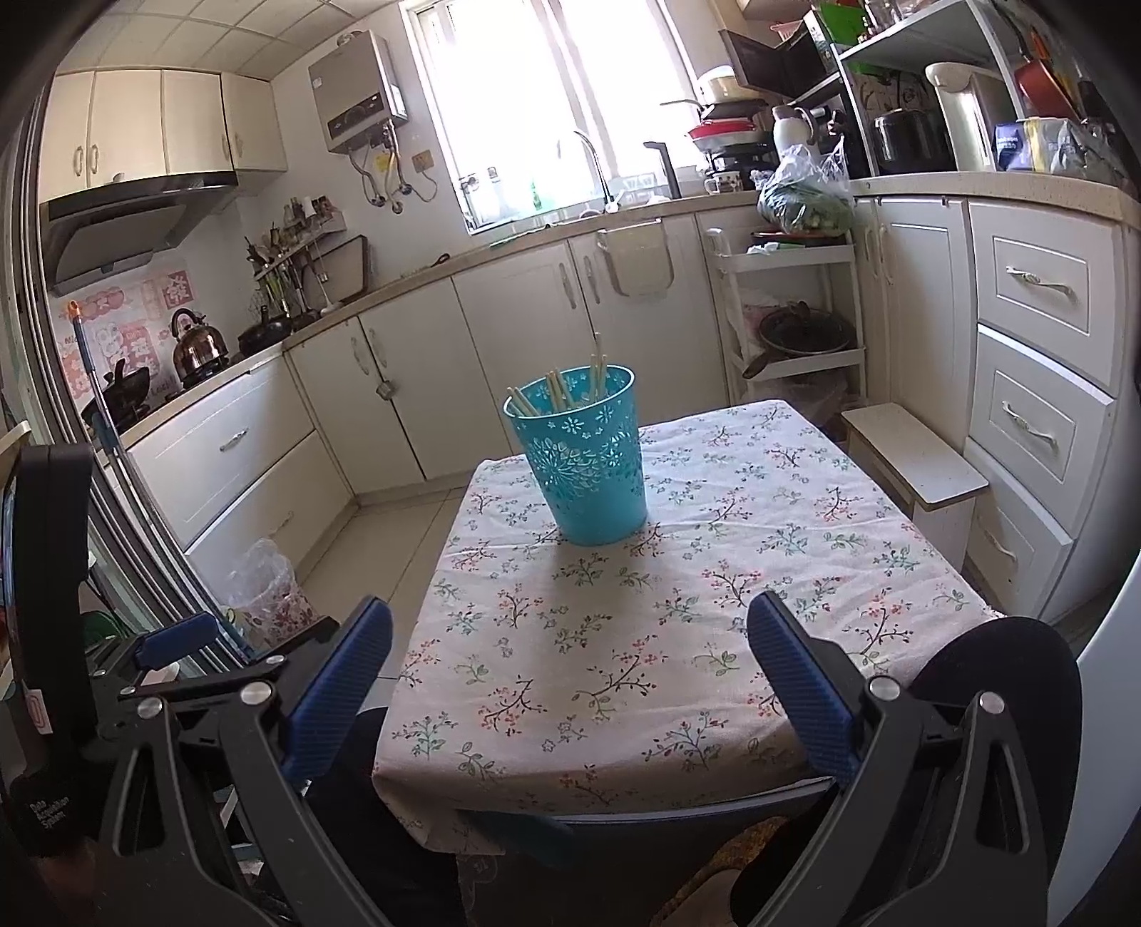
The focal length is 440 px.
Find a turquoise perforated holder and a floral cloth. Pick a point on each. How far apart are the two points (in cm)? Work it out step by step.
Turquoise perforated holder: at (584, 455), depth: about 39.9 cm
Floral cloth: at (568, 680), depth: about 31.9 cm
Gap across the image: about 18.0 cm
Depth gap = 39.9 - 31.9 = 8.0 cm
Total distance = sqrt(gap across the image^2 + depth gap^2) = sqrt(18.0^2 + 8.0^2) = 19.7 cm
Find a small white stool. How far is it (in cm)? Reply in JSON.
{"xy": [913, 465], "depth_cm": 63.0}
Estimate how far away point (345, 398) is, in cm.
144.0
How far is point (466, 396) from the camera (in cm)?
140.5
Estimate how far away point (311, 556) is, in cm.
138.0
